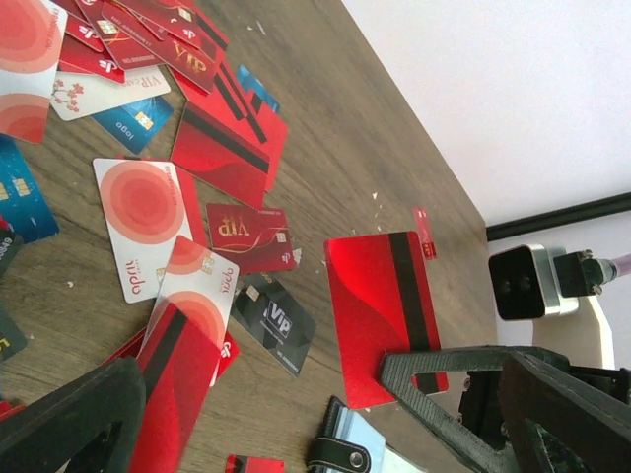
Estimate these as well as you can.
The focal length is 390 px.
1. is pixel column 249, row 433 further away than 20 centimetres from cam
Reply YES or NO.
YES
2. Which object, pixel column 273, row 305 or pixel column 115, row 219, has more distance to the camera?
Pixel column 273, row 305
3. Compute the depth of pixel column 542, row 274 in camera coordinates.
20.5 centimetres
